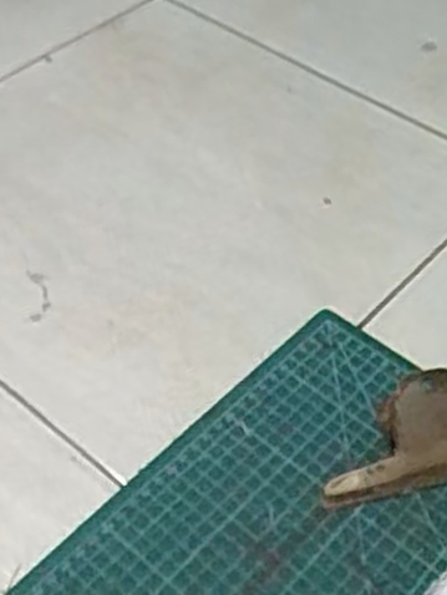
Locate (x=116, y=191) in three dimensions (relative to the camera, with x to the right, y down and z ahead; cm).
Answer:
(-8.1, -8.1, 69.1)

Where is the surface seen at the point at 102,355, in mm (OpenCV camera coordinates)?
(-78, 38, 591)

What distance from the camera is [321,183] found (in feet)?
2.280

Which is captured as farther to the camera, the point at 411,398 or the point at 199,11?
the point at 199,11

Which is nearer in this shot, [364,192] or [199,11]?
[364,192]

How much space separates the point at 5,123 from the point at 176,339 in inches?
11.01

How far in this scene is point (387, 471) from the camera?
51.1 centimetres

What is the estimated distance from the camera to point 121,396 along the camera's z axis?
565mm

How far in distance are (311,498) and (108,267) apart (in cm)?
22.7

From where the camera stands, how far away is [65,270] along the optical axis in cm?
63.6

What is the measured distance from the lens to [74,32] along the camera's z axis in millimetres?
835

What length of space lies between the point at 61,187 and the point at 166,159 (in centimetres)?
8.5

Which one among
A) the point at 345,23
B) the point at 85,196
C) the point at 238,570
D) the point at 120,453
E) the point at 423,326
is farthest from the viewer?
the point at 345,23

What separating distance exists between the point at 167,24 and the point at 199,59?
0.060 metres

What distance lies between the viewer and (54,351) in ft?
1.950

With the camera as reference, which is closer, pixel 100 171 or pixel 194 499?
pixel 194 499

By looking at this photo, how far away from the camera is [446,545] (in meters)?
0.489

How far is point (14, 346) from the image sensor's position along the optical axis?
0.600 metres

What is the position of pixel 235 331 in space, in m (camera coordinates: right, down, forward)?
(0.008, 0.022, 0.595)

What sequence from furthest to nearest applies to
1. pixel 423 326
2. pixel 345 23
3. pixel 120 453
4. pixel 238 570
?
pixel 345 23, pixel 423 326, pixel 120 453, pixel 238 570

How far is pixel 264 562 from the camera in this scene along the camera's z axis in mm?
488

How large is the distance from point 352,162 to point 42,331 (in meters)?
0.277
